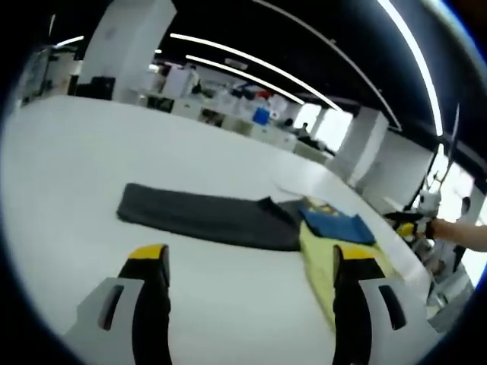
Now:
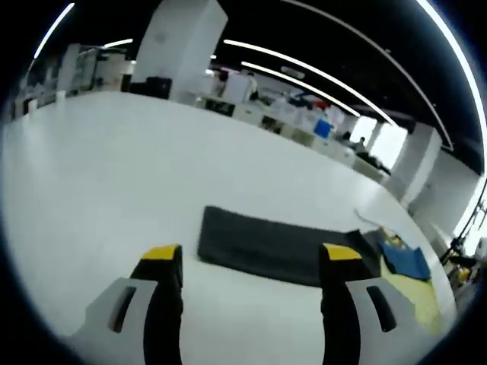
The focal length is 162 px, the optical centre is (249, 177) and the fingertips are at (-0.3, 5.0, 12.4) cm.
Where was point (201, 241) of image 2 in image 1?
[121, 207]
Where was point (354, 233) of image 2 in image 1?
[266, 201]
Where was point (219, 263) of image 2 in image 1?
[133, 221]
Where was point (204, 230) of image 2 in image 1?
[124, 200]
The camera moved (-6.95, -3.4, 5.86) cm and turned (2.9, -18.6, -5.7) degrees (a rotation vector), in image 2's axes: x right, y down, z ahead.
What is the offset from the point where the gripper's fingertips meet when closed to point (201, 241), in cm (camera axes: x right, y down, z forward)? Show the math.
In image 1: (121, 207)
Lens distortion: large, but it has little effect on this depth
Without the rotation = (121, 207) rotated by (-2.9, 18.6, 5.7) degrees = (188, 201)
Disparity in y = 201 - 241 = -40 px
Pixels from centre = 201 - 177 = 24 px
Depth = (focal length * move down - pixels from centre * move ahead) / disparity = (162 * (-3.4) - 24 * 5.86) / (-40) = (-550.8 - 140.64) / (-40) = -691.44 / (-40) = 17.3 cm
Right of the camera ~ -5.6 cm
Down from the camera ~ 7.5 cm
Offset = (right, down, depth) - fingertips = (-5.6, 7.5, 17.3) - (-0.3, 5.0, 12.4) = (-5.3, 2.5, 4.9) cm
Would closing now pinch that exact spot? no
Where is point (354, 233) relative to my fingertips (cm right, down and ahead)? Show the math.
In image 1: (266, 201)
Lens distortion: too large to triangulate
Depth ~ 25.6 cm
Right of the camera ~ 20.8 cm
Down from the camera ~ 11.1 cm
Offset = (right, down, depth) - fingertips = (20.8, 11.1, 25.6) - (-0.3, 5.0, 12.4) = (21.1, 6.1, 13.2) cm
Would closing now pinch that exact spot? no
